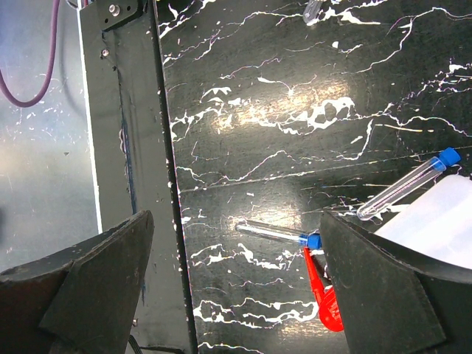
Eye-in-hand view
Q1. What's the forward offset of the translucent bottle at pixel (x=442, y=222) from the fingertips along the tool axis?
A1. 1.9 cm

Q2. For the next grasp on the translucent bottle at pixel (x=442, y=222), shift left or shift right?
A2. right

